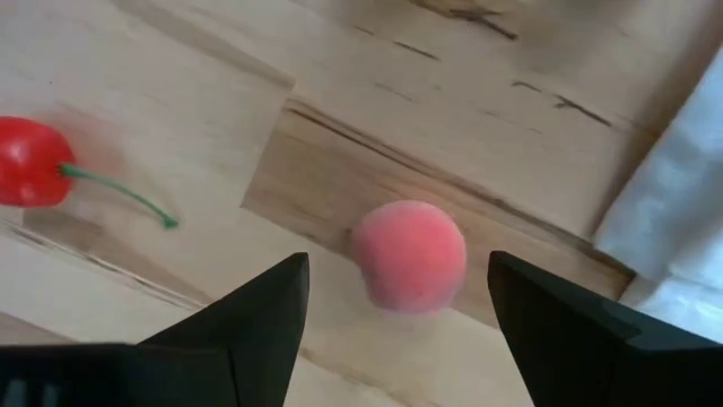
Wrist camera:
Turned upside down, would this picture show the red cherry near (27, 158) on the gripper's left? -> no
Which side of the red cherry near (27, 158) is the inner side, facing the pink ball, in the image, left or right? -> right
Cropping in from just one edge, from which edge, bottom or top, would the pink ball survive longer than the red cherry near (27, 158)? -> top
